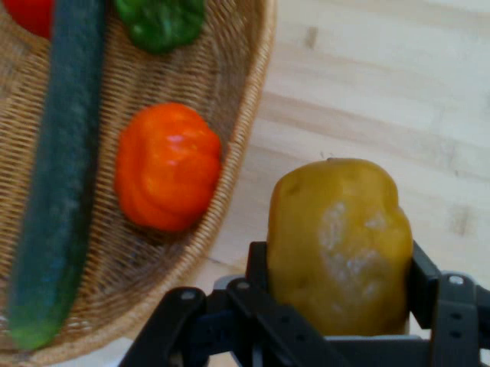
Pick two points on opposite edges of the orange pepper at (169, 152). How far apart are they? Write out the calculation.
True size ≈ 8.2 cm
Edge pixels: (160, 230), (175, 103)
Apparent size = sqrt((175 - 160)^2 + (230 - 103)^2) = 128 px
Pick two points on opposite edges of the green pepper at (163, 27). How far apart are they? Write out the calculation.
True size ≈ 5.7 cm
Edge pixels: (127, 27), (201, 27)
Apparent size = 201 - 127 = 74 px
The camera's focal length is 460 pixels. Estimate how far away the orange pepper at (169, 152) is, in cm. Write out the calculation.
Distance from the camera = focal length * true size / apparent size = 460 * 8.2 / 128 = 29.5 cm
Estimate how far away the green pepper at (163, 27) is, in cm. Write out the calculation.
Distance from the camera = focal length * true size / apparent size = 460 * 5.7 / 74 = 35.4 cm
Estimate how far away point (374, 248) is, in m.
0.151
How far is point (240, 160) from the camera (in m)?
0.278
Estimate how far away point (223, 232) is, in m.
0.337
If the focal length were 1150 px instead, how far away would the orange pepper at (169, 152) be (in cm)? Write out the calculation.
Distance from the camera = focal length * true size / apparent size = 1150 * 8.2 / 128 = 73.7 cm
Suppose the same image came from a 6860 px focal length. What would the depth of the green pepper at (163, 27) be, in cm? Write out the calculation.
Distance from the camera = focal length * true size / apparent size = 6860 * 5.7 / 74 = 528.4 cm
